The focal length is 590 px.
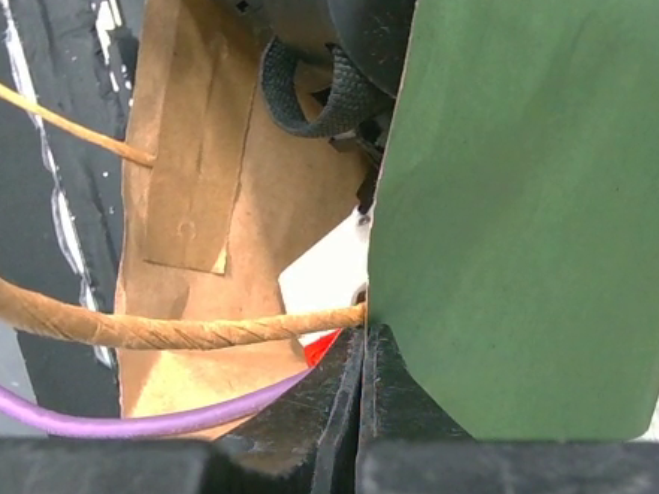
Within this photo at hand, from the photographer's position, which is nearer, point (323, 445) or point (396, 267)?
point (323, 445)

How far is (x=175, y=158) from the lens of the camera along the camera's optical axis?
235 millimetres

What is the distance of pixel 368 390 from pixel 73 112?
1.251ft

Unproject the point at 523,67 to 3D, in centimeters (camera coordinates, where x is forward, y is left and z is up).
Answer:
(15.9, -5.4, 4.9)

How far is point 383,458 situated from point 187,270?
22.1 cm

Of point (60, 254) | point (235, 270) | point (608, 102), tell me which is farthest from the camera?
point (60, 254)

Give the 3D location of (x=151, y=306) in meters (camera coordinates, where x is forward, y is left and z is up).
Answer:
(0.237, 0.069, -0.024)

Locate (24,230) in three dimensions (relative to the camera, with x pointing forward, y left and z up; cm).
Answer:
(41.2, 20.2, 1.1)

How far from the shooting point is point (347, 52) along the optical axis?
12.8 cm

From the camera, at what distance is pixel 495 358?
7.21 inches

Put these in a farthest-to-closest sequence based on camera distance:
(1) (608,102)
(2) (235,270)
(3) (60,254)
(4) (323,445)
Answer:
1. (3) (60,254)
2. (2) (235,270)
3. (1) (608,102)
4. (4) (323,445)

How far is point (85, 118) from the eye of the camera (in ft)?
1.364

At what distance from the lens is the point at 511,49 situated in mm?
152

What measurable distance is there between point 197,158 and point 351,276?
0.254 ft

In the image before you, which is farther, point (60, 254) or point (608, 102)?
point (60, 254)

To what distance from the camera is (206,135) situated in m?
0.242

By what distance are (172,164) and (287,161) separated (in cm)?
5.2

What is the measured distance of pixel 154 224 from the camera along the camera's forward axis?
9.23 inches

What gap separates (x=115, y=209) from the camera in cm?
41.5

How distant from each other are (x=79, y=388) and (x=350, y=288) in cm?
25.7

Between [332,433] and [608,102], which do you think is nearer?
[332,433]

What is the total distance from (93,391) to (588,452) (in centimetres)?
42.2

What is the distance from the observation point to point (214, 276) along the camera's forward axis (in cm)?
25.3
